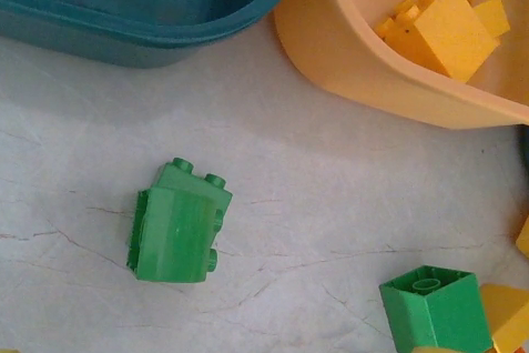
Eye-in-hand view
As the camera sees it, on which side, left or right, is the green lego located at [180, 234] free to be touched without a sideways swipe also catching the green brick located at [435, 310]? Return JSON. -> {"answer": "left"}
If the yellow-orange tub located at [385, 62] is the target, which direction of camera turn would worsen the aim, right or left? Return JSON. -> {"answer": "left"}
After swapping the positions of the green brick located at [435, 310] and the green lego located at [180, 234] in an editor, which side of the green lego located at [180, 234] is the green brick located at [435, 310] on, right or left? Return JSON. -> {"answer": "left"}
